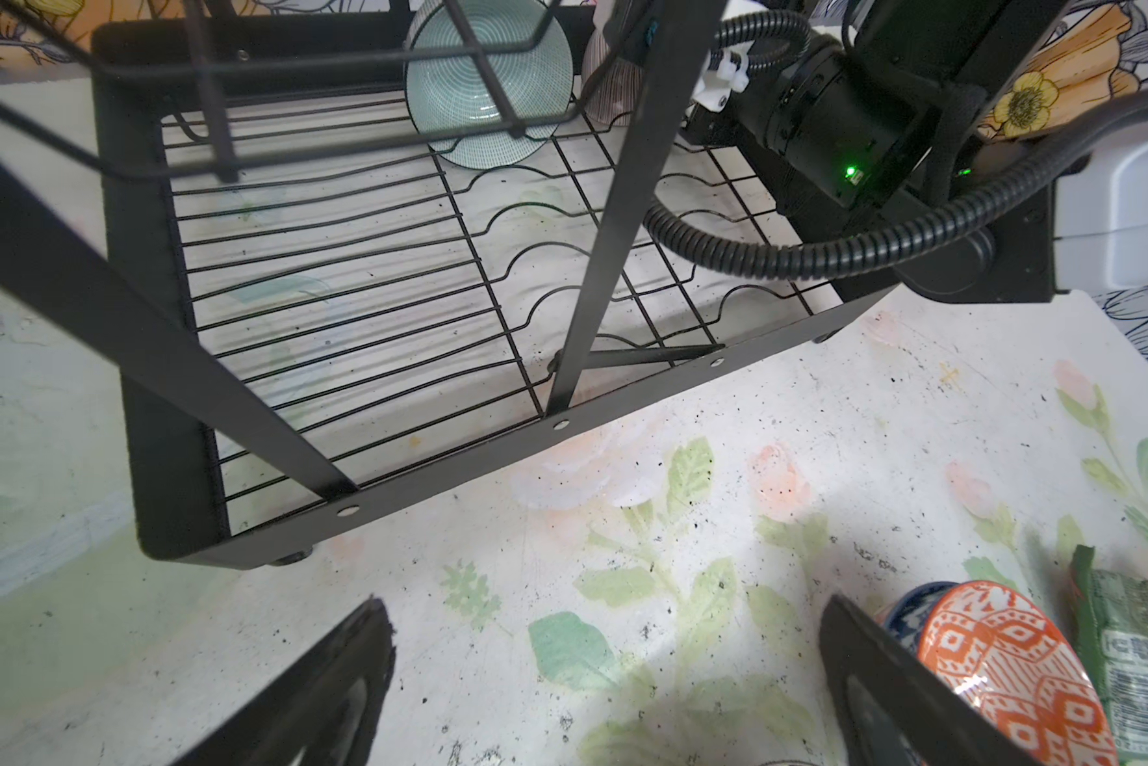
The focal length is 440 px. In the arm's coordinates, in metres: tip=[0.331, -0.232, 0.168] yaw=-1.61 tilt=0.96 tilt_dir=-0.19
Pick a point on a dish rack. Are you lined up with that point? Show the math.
Dish rack: at (366, 318)
Where the gripper would land, going straight down: (543, 623)
Offset right in the picture ≈ -0.117 m
Offset up in the picture ≈ 0.156 m
Picture right, in the arm's axes = (cos(yaw), sin(yaw)) = (cos(-1.61), sin(-1.61)) = (-0.039, -0.999)
Picture up, in the arm's axes = (-sin(yaw), cos(yaw)) = (0.999, -0.039)
Move = offset right · picture right + offset up · picture up = -0.117 · (-0.039, -0.999) + 0.156 · (0.999, -0.039) = (0.160, 0.111) m
New position = tip + move = (0.331, -0.232) + (0.160, 0.111) = (0.491, -0.121) m
Length of the move = √(0.160² + 0.111²) = 0.195 m
Lined up (within 0.02 m)? 0.195 ≥ 0.02, so no
